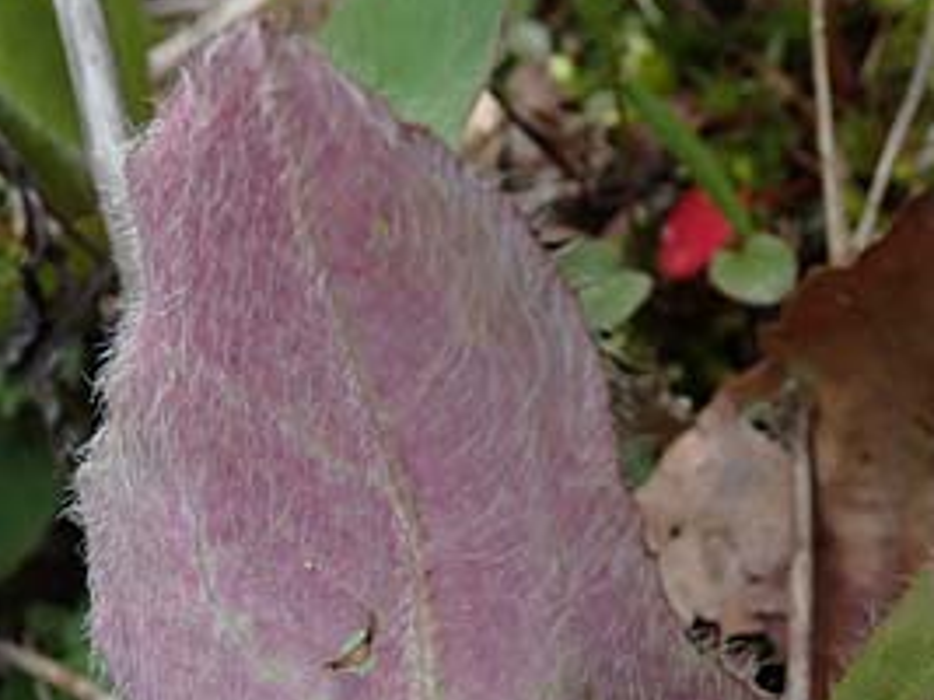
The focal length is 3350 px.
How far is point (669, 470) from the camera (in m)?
0.272
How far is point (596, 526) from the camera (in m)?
0.189
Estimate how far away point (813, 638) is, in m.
0.256
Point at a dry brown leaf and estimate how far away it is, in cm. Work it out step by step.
Pixel: (725, 516)
Edge pixels: (722, 635), (729, 383)
Size in the image = sqrt((729 - 722)^2 + (635 - 383)^2) = 252 px
Physical size ≈ 2.0 cm
Distance = focal length * physical size / size in the image = 3350 * 2.0 / 252 = 26.6 cm
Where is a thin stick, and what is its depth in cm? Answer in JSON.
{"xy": [799, 589], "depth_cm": 25.7}
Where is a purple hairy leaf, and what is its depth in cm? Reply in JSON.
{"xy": [411, 659], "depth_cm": 19.8}
